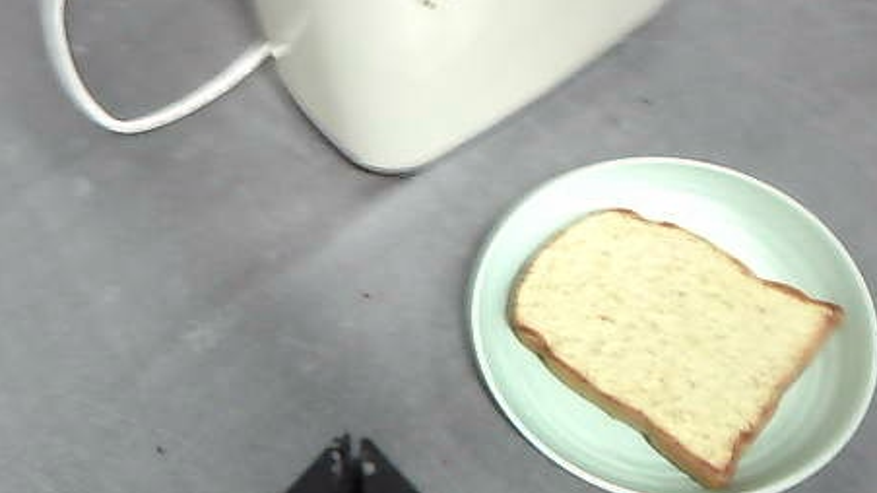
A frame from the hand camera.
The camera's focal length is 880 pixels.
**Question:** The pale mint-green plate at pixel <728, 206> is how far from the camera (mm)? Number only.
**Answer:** 499

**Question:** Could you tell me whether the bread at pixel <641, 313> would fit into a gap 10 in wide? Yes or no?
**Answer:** yes

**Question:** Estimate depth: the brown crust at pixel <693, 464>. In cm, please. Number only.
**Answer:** 43.0

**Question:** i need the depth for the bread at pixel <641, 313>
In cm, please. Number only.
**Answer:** 47.6

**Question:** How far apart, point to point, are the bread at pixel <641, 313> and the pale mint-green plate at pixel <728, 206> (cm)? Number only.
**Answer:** 8.5

